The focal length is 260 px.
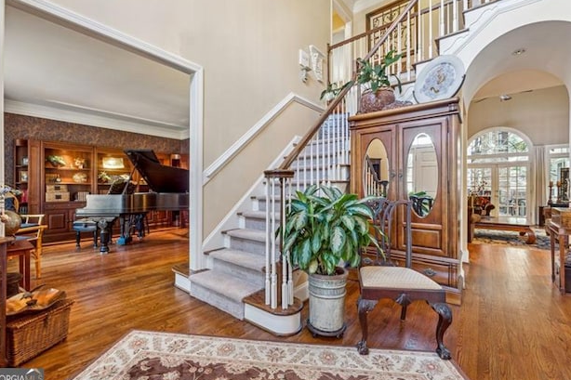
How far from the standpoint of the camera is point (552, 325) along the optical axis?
209cm

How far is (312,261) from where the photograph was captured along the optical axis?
6.10ft

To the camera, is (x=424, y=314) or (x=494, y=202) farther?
(x=494, y=202)

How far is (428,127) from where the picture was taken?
2.56 metres

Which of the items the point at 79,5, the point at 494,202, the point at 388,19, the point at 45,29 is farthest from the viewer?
the point at 494,202

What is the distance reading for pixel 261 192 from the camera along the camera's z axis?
141 inches

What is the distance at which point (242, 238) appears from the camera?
2847 mm

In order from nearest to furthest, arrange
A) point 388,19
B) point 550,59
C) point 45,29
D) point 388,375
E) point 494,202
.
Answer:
point 388,375
point 45,29
point 550,59
point 388,19
point 494,202

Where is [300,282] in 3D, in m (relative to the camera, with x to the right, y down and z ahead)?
(0.15, 0.89, 2.50)

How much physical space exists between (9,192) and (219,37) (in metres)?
2.50

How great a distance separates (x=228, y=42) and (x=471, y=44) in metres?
2.85

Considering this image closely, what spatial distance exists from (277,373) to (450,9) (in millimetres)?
5362

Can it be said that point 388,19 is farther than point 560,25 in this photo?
Yes

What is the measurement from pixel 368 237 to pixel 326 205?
1.21 feet

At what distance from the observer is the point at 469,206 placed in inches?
231

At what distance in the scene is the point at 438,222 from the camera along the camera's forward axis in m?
2.53

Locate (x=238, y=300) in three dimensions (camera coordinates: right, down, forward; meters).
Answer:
(-0.39, 0.92, 2.18)

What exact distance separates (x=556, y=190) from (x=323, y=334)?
369 inches

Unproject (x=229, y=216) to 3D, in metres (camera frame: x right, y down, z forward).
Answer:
(-0.68, 0.32, 3.14)

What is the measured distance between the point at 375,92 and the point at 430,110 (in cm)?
69

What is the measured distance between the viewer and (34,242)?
3220 millimetres

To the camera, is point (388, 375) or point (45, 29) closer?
point (388, 375)

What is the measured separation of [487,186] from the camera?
8542mm
